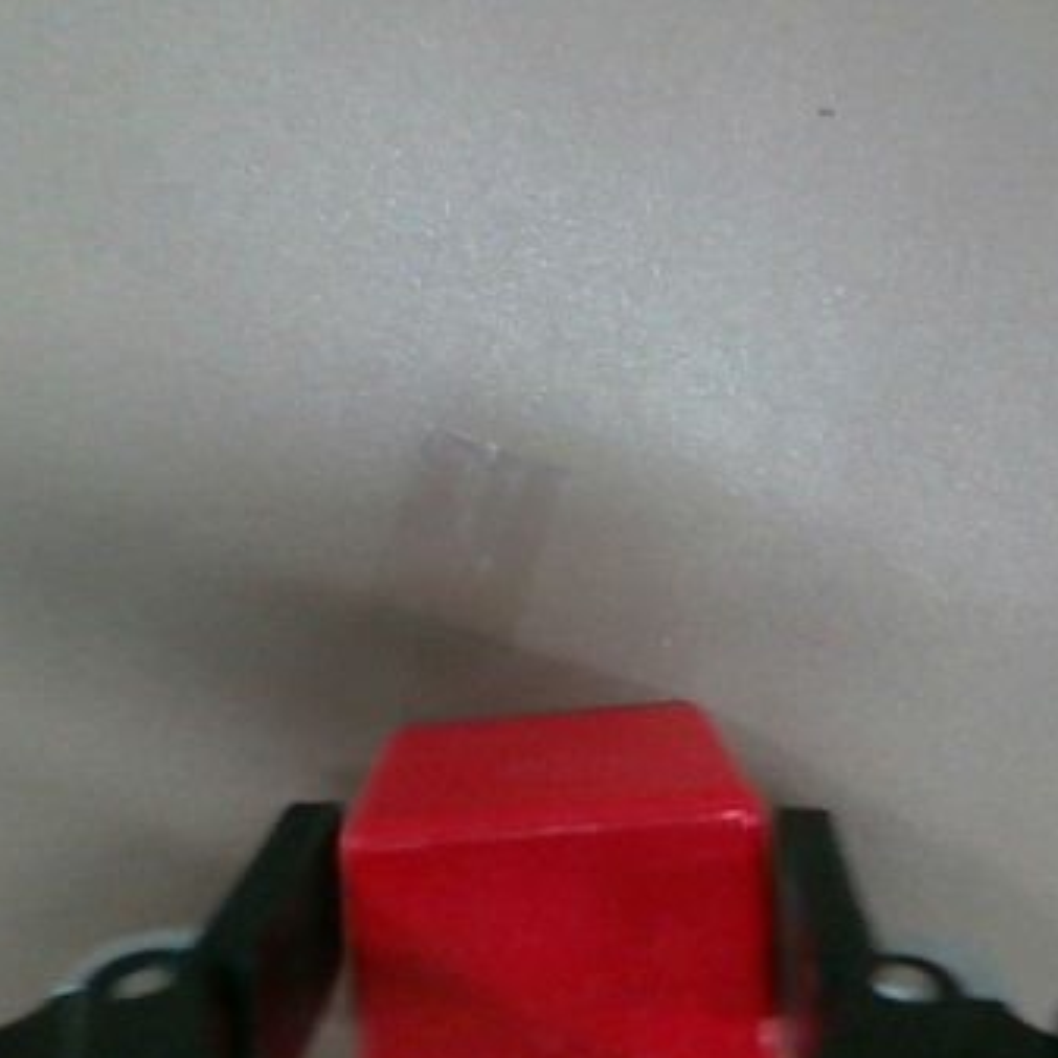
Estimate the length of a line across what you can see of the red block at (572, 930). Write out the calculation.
True span ≈ 4.9 cm
Opposite edges: (349, 939), (769, 923)
Apparent span = sqrt((769 - 349)^2 + (939 - 923)^2) = 420 px
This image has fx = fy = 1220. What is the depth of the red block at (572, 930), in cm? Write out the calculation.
Depth = focal length * true span / apparent span = 1220 * 4.9 / 420 = 14.2 cm
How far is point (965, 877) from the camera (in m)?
0.19
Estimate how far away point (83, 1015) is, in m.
0.11
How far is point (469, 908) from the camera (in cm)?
13.9
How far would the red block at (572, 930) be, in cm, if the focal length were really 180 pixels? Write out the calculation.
Depth = focal length * true span / apparent span = 180 * 4.9 / 420 = 2.1 cm
